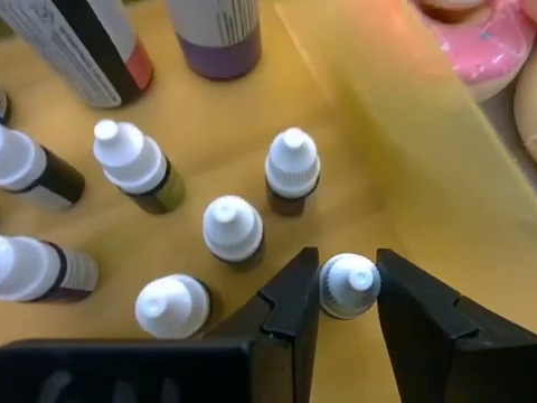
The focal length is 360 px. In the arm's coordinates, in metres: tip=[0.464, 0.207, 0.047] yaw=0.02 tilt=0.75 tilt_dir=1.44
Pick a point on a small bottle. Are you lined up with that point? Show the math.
Small bottle: at (140, 169)
Spot straight below the gripper: (353, 267)
Offset right in the image ≈ -0.064 m
Offset up in the image ≈ 0.026 m
Image right, in the arm's axes = (cos(yaw), sin(yaw)) = (cos(0.02), sin(0.02)) = (1.000, 0.020)
Image up, in the arm's axes = (-sin(yaw), cos(yaw)) = (-0.020, 1.000)
Move = offset right · image right + offset up · image up = -0.064 · (1.000, 0.020) + 0.026 · (-0.020, 1.000) = (-0.065, 0.025) m
Target = tip + move = (0.464, 0.207) + (-0.065, 0.025) = (0.399, 0.232) m
Distance to move = √((-0.065)² + 0.025²) = 0.070 m
Lined up (within 0.02 m)? 0.070 ≥ 0.02, so no
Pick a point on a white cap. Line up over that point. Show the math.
White cap: at (175, 300)
Spot straight below the gripper: (353, 267)
Offset right in the image ≈ -0.048 m
Offset up in the image ≈ -0.011 m
Image right, in the arm's axes = (cos(yaw), sin(yaw)) = (cos(0.02), sin(0.02)) = (1.000, 0.020)
Image up, in the arm's axes = (-sin(yaw), cos(yaw)) = (-0.020, 1.000)
Move = offset right · image right + offset up · image up = -0.048 · (1.000, 0.020) + (-0.011) · (-0.020, 1.000) = (-0.048, -0.012) m
Target = tip + move = (0.464, 0.207) + (-0.048, -0.012) = (0.416, 0.195) m
Distance to move = √((-0.048)² + (-0.012)²) = 0.049 m
Lined up already (within 0.02 m)? 0.049 ≥ 0.02, so no
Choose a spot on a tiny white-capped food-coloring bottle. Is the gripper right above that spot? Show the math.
Tiny white-capped food-coloring bottle: at (20, 269)
Spot straight below the gripper: (353, 267)
Offset right in the image ≈ -0.090 m
Offset up in the image ≈ -0.003 m
Image right, in the arm's axes = (cos(yaw), sin(yaw)) = (cos(0.02), sin(0.02)) = (1.000, 0.020)
Image up, in the arm's axes = (-sin(yaw), cos(yaw)) = (-0.020, 1.000)
Move = offset right · image right + offset up · image up = -0.090 · (1.000, 0.020) + (-0.003) · (-0.020, 1.000) = (-0.090, -0.005) m
Target = tip + move = (0.464, 0.207) + (-0.090, -0.005) = (0.374, 0.202) m
Distance to move = √((-0.090)² + (-0.005)²) = 0.090 m
Lined up (within 0.02 m)? 0.090 ≥ 0.02, so no
